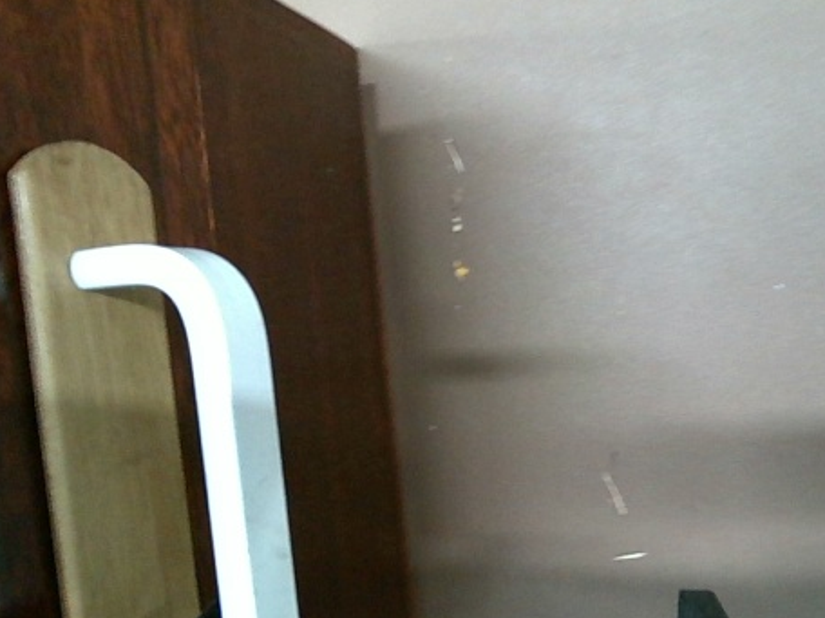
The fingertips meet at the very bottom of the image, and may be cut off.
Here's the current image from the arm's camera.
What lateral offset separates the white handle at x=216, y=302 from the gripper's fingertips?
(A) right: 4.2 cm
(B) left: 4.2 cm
B
